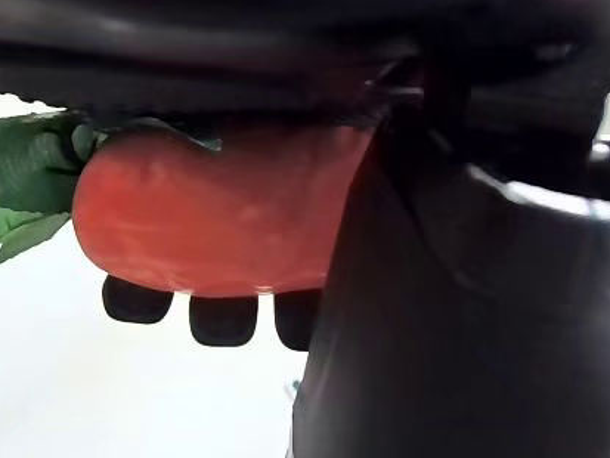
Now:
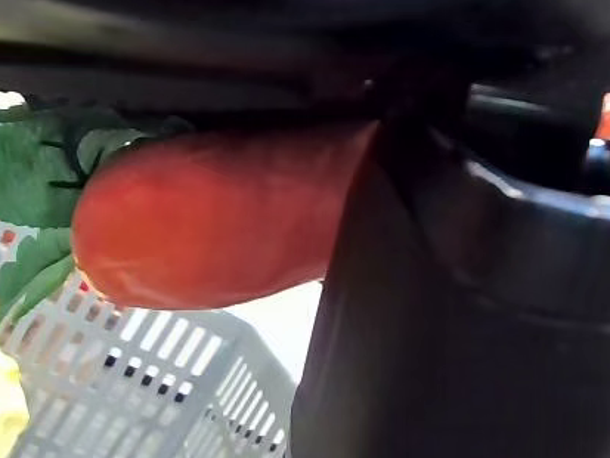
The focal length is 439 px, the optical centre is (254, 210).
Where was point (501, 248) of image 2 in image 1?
on the gripper
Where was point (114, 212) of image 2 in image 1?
moved
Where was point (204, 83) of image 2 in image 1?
on the gripper
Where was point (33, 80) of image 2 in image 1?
on the gripper
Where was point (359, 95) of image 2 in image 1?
on the gripper
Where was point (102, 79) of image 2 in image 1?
on the gripper
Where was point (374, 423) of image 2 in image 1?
on the gripper
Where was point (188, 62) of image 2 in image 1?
on the gripper
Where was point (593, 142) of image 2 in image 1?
on the gripper
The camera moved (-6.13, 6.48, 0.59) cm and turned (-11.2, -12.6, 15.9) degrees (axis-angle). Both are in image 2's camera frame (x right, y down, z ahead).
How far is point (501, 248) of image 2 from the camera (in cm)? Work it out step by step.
In image 1: it moves with the camera, so can't triangulate
Depth by eye ≈ 4.2 cm
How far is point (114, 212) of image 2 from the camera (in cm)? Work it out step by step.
In image 1: it moved, so can't triangulate
Depth by eye ≈ 8.0 cm
